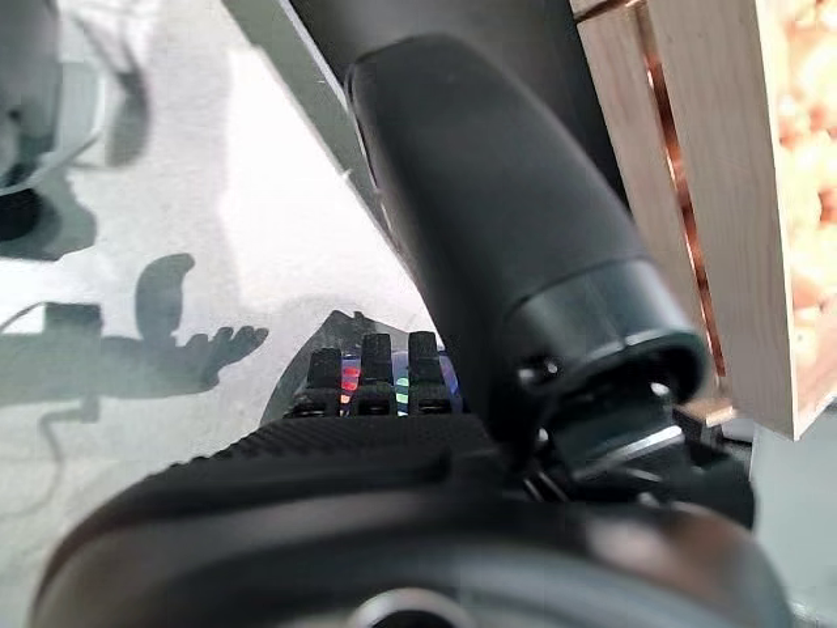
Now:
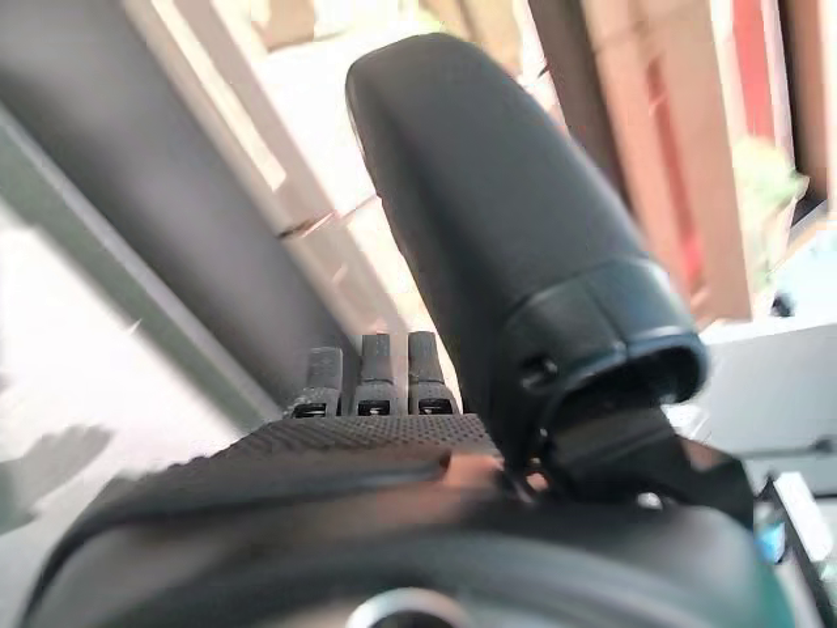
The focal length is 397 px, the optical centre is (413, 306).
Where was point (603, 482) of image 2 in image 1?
on the gripper
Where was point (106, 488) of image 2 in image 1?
[333, 319]
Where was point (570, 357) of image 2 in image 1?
on the gripper
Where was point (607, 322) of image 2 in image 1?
on the gripper
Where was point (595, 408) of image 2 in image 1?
on the gripper
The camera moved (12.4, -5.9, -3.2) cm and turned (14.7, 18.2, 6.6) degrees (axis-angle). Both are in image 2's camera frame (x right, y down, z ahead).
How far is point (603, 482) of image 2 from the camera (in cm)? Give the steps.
Match in image 1: it moves with the camera, so can't triangulate
Estimated depth ~ 5.6 cm
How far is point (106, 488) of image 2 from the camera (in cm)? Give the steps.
Match in image 1: (333, 319)
Lens distortion: small
Corrected for the turn = (333, 319) rotated by (-14.7, -18.2, -6.6) degrees = (188, 453)
Shift in x = 188 - 106 = 82 px
Pixels from centre = 188 - 413 = -225 px
Depth = (focal length * move right - pixels from centre * move ahead) / shift = (397 * 12.4 - (-225) * (-3.2)) / 82 = (4922.8 - 720) / 82 = 4202.8 / 82 = 51.3 cm
